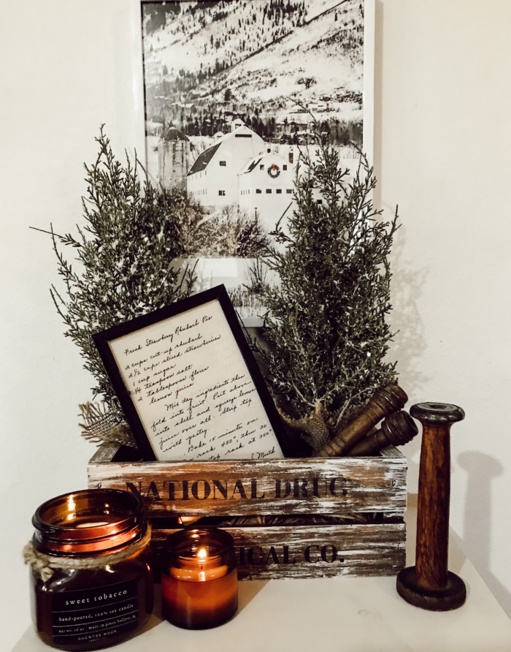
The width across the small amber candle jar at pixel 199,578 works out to 2.6in.
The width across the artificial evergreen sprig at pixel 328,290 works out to 5.7in.
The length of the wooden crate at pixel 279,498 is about 12.1in.
